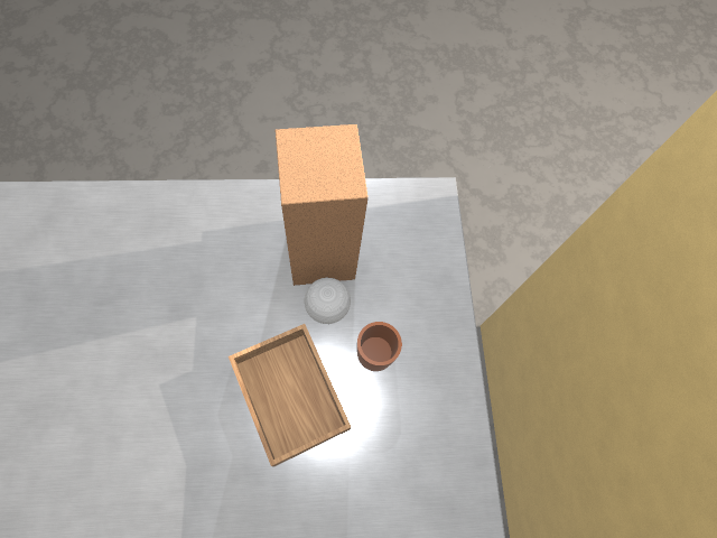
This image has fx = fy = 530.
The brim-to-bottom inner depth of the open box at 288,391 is 1.3 in.
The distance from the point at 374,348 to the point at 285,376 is 4.9 in.
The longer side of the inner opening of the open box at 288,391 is 5.2 in.
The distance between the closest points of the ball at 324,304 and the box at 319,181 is 0.3 in.
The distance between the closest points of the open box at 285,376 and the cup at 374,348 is 1.8 in.
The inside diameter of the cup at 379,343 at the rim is 1.9 in.
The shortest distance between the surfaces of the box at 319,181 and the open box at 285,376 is 2.7 in.
